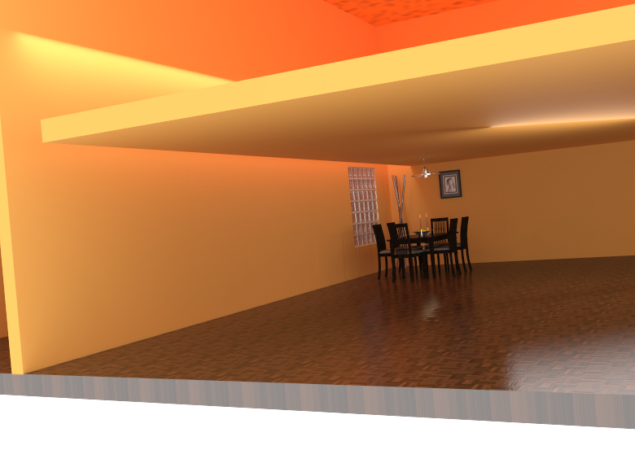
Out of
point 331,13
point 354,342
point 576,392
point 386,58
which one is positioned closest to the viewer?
point 576,392

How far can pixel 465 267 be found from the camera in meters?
10.6

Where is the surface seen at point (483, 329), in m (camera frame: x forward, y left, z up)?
(5.69, -1.30, -0.72)

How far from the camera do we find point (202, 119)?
15.7 feet

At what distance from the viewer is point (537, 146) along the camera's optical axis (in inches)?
407

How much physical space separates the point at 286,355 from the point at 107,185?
2.38 m

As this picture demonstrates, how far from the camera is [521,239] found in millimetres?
11611

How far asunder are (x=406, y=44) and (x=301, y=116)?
25.4 feet

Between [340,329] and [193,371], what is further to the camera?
[340,329]

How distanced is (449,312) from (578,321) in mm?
1323

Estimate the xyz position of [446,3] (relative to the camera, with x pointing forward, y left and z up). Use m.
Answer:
(11.43, -2.05, 3.73)

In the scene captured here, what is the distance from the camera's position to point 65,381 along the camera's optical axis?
209 inches

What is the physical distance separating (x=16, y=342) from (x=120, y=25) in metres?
3.05

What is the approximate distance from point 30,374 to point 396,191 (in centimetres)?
776

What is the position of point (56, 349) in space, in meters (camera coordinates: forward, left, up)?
(5.80, 2.09, -0.89)

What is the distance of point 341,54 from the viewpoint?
11129 mm

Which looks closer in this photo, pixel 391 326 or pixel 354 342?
pixel 354 342

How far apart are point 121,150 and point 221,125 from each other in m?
1.80

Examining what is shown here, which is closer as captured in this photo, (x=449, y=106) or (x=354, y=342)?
(x=449, y=106)

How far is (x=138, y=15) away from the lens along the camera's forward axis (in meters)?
6.93

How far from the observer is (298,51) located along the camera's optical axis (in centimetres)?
985

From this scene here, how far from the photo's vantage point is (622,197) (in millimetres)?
10895

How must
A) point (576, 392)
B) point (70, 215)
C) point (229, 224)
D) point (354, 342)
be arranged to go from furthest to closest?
point (229, 224), point (70, 215), point (354, 342), point (576, 392)
